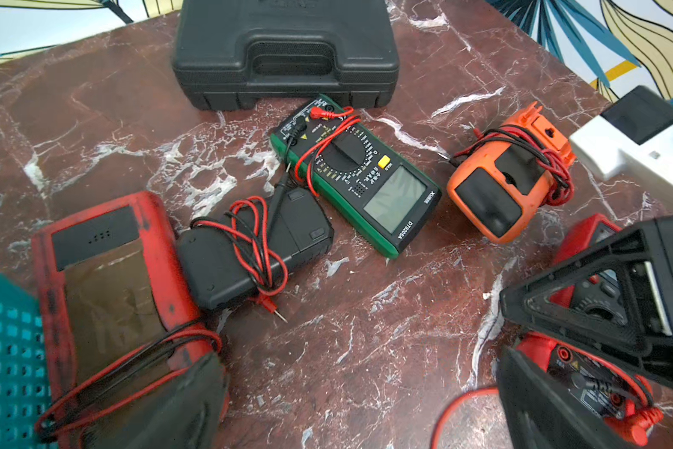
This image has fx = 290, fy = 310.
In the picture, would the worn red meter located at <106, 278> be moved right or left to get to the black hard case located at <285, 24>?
right
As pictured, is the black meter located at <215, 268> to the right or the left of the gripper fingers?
left
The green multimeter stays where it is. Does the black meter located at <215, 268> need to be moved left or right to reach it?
right
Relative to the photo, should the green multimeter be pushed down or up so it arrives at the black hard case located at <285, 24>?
up
